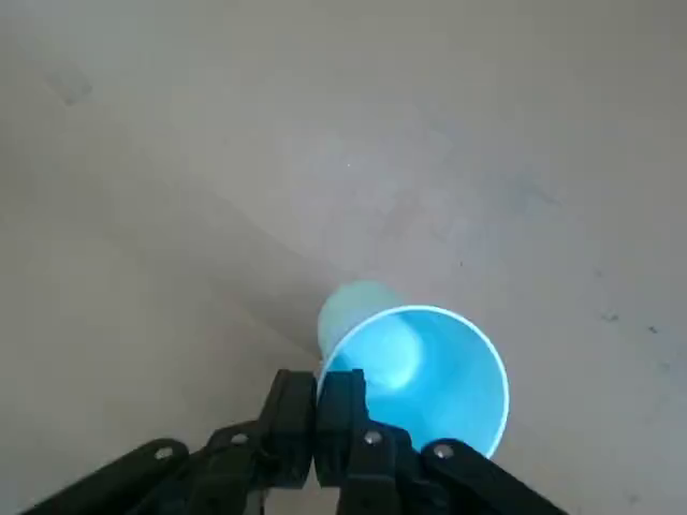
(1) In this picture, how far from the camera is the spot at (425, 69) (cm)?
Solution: About 32.4 cm
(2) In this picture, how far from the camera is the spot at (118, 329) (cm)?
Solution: About 32.4 cm
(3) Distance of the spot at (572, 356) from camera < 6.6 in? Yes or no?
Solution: No
